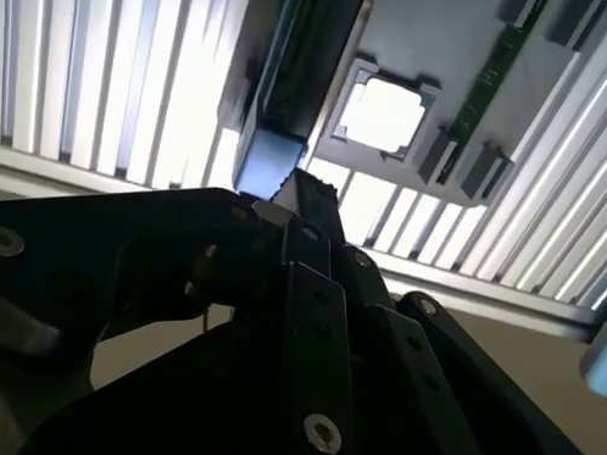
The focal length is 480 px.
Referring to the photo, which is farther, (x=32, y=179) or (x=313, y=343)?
(x=32, y=179)

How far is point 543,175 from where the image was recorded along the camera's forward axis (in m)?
0.363

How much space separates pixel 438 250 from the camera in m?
0.396

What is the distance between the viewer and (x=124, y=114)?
0.328 meters

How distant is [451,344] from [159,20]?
0.272 meters

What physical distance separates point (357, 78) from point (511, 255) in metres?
0.205

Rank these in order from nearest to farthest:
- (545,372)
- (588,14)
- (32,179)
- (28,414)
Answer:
(28,414)
(588,14)
(32,179)
(545,372)

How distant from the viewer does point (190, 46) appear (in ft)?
1.002

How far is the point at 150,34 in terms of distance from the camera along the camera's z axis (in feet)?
0.986

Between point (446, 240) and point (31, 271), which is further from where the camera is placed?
point (446, 240)

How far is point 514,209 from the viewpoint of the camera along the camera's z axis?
14.87 inches

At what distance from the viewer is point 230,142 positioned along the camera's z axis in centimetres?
34.1

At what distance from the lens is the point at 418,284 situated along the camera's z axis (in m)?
0.417

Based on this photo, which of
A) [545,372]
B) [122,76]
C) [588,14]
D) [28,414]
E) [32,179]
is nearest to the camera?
[28,414]

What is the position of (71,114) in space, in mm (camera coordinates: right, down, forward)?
(-162, -79, 328)

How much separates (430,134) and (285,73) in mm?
192

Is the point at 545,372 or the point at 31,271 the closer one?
the point at 31,271

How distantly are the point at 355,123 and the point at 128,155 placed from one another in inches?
6.46

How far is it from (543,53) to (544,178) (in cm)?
9.7

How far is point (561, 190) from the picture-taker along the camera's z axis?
37.1cm

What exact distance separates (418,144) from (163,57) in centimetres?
17.9

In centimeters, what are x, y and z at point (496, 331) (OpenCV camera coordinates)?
(18.1, 9.7, 45.9)

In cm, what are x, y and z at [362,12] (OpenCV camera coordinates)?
(1.9, -7.0, 15.7)
